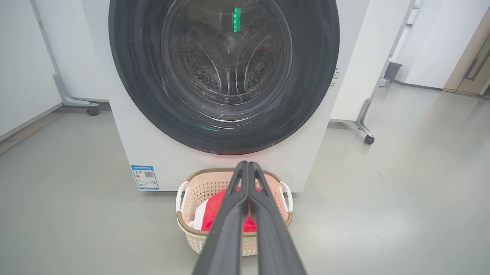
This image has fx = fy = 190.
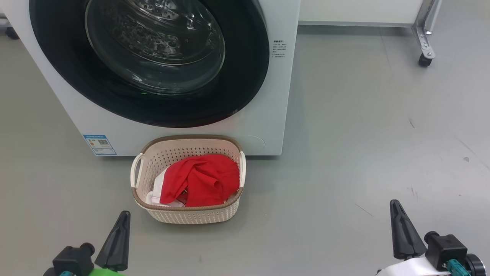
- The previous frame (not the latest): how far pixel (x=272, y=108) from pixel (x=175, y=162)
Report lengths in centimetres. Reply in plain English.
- They're about 34.5 cm apart.
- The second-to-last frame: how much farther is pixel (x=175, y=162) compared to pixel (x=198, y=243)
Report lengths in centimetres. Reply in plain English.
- 15.3 cm farther.
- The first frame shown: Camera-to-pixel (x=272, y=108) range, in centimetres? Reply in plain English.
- 49.8 cm.
